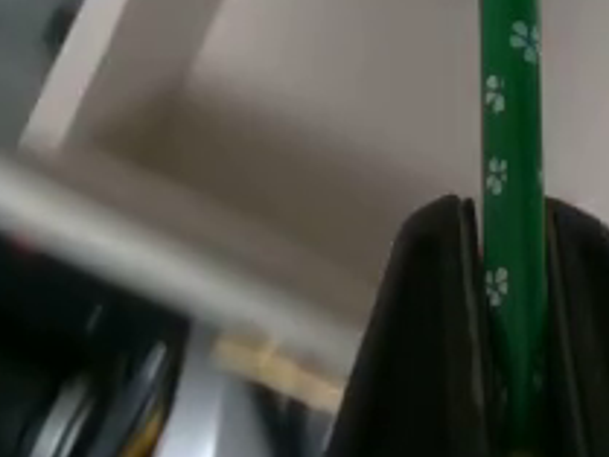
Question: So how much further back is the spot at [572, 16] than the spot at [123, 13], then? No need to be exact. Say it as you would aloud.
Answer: Nine centimetres.

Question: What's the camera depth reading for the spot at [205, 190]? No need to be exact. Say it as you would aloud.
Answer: Fifty-nine centimetres.

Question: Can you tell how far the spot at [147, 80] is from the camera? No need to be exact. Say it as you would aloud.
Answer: Fifty-four centimetres.

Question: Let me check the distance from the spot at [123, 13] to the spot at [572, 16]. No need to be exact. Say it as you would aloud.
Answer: Twenty-seven centimetres.

